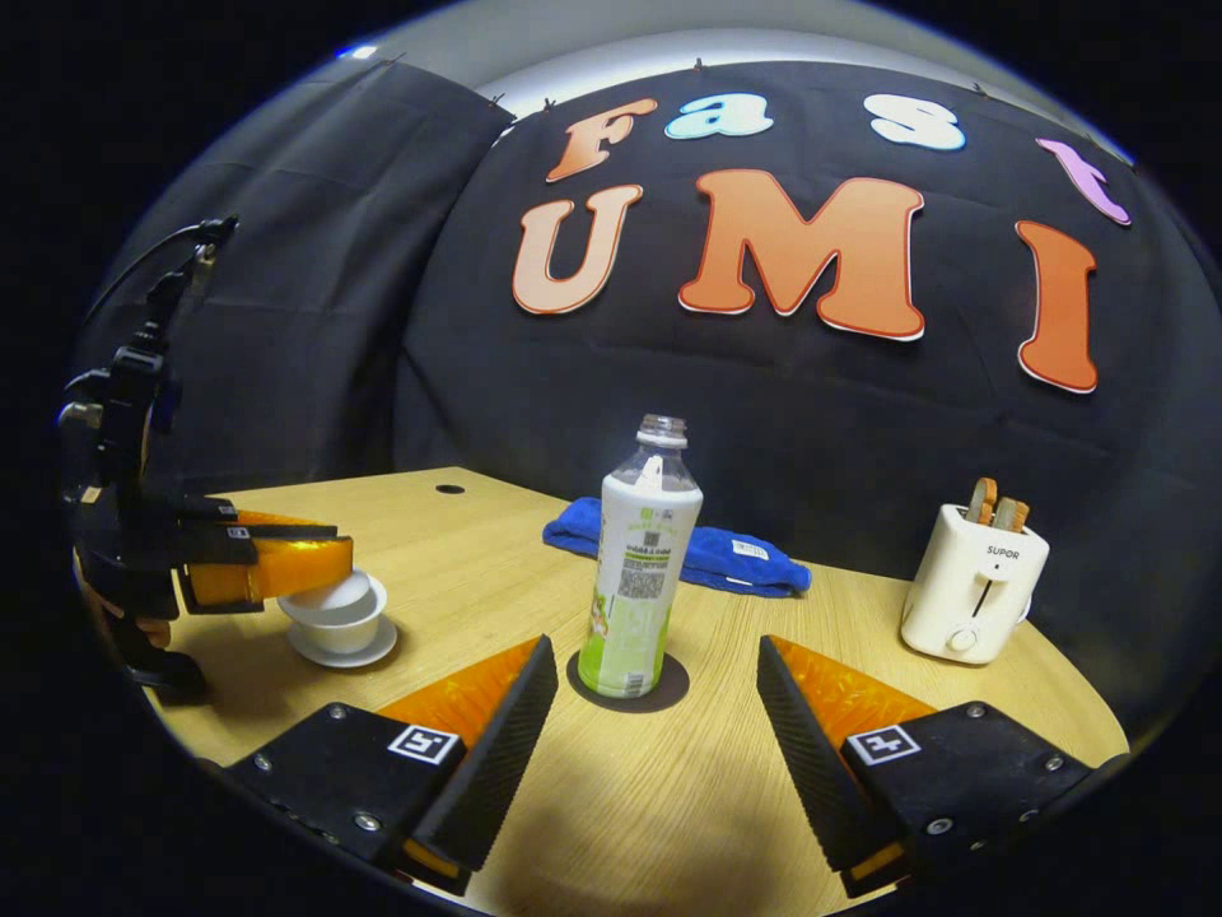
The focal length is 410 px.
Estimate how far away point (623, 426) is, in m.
0.65
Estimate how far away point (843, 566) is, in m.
0.56
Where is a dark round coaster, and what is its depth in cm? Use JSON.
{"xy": [666, 696], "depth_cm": 27.1}
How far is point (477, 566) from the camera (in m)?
0.43
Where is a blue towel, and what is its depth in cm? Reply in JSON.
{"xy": [733, 562], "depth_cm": 49.3}
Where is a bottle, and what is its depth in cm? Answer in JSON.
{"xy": [648, 488], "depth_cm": 22.1}
